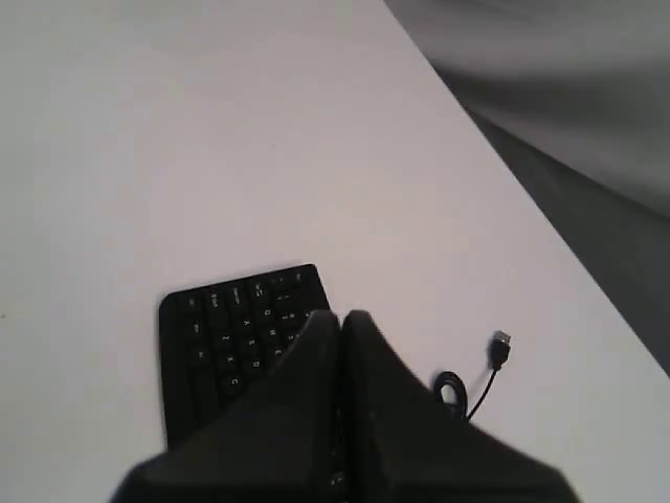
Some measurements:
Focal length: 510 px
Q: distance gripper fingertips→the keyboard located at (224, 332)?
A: 0.324 m
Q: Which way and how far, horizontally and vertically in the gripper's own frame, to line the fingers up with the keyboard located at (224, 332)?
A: left by 0.089 m; down by 0.154 m
